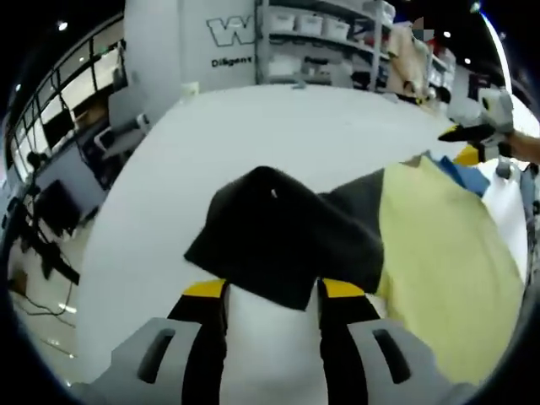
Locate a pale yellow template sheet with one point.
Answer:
[439,253]

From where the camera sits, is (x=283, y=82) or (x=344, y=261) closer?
(x=344, y=261)

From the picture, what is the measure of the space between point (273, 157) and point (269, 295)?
186mm

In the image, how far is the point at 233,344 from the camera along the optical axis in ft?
0.31

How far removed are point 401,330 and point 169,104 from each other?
244.6cm

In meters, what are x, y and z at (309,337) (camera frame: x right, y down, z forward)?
(0.025, 0.094, 0.098)

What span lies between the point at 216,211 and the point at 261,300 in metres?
0.07

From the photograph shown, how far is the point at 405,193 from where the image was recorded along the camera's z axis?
0.18 meters

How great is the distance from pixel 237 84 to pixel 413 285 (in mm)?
2637

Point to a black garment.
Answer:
[283, 236]

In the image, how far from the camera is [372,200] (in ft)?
0.57

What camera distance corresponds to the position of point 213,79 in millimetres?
1879

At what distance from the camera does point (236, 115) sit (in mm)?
395

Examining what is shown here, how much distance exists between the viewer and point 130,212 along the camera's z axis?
179mm

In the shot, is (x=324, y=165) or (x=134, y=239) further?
(x=324, y=165)

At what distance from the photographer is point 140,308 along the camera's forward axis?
4.04 inches

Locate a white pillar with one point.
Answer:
(211, 38)

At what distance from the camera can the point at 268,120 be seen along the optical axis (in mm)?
360

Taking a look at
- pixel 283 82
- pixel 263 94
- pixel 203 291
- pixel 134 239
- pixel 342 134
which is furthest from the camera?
pixel 283 82

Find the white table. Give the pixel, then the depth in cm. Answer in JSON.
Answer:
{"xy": [253, 143], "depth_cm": 28.1}

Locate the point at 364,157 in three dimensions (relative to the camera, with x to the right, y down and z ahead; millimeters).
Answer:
(146, -74, 259)
